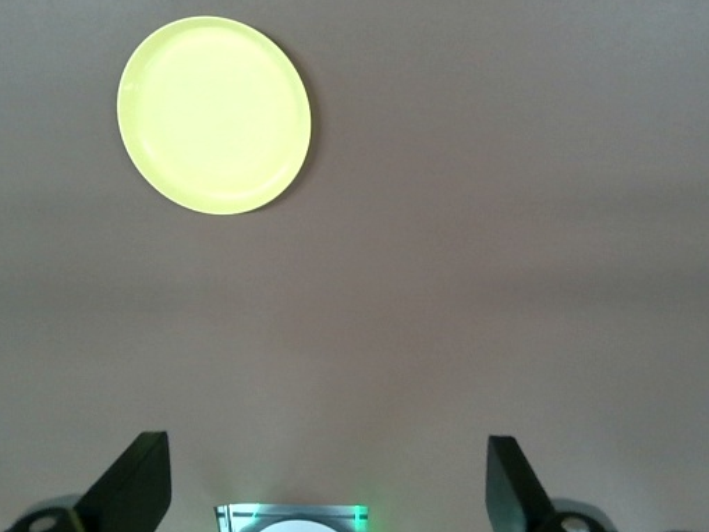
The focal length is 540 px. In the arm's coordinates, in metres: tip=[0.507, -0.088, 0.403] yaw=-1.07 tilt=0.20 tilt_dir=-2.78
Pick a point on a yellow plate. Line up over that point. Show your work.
Yellow plate: at (213, 107)
Where the gripper would land: (365, 189)
Offset right in the image ≈ -0.147 m
Offset up in the image ≈ 0.083 m
Image right, in the arm's axes = (cos(yaw), sin(yaw)) = (cos(-1.07), sin(-1.07)) = (0.480, -0.877)
Image up, in the arm's axes = (-sin(yaw), cos(yaw)) = (0.877, 0.480)
Move = offset right × image right + offset up × image up = -0.147 × (0.480, -0.877) + 0.083 × (0.877, 0.480) = (0.002, 0.169) m
New position = tip + move = (0.507, -0.088) + (0.002, 0.169) = (0.509, 0.081) m
Distance to move = √(0.002² + 0.169²) = 0.169 m
Lined up before moving (within 0.02 m)? 0.169 ≥ 0.02, so no
